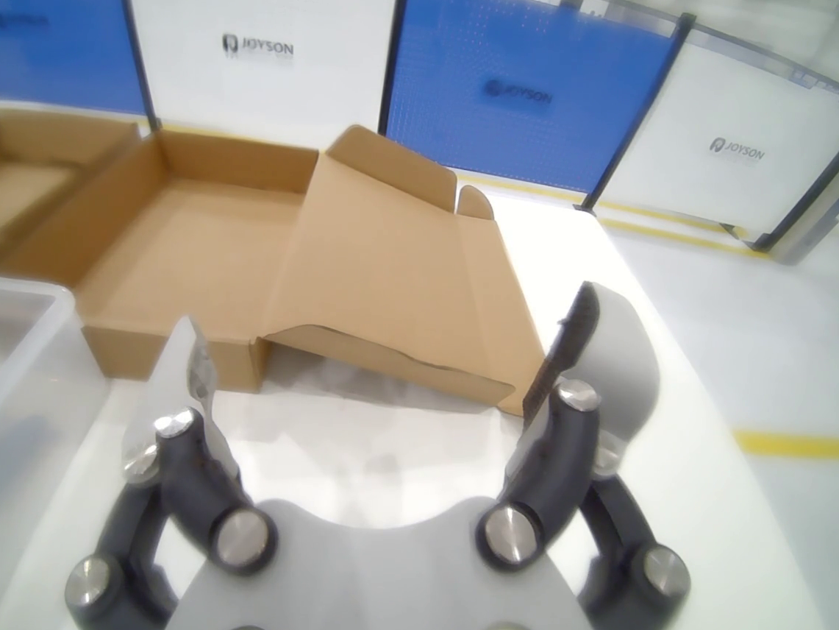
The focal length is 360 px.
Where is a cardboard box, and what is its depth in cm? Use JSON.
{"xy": [347, 254], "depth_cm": 34.2}
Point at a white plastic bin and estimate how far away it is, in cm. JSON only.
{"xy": [23, 383], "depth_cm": 17.8}
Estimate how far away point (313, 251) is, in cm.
32.5
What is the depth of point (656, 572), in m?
0.060
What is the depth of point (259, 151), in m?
0.464
